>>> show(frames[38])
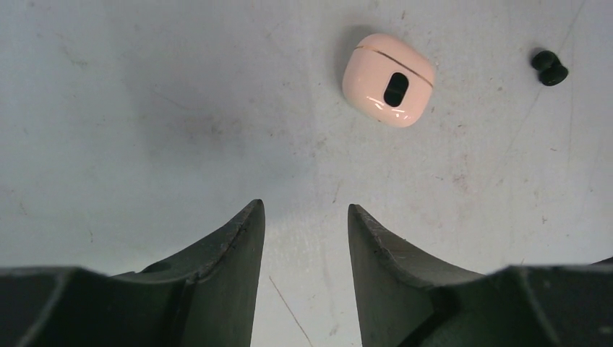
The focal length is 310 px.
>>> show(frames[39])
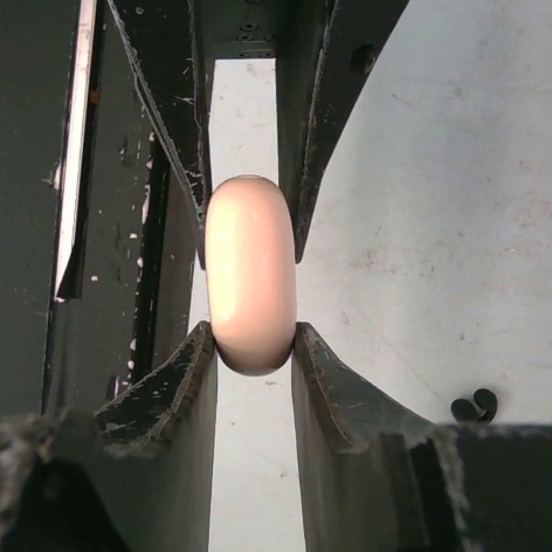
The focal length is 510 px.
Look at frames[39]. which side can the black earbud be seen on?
right
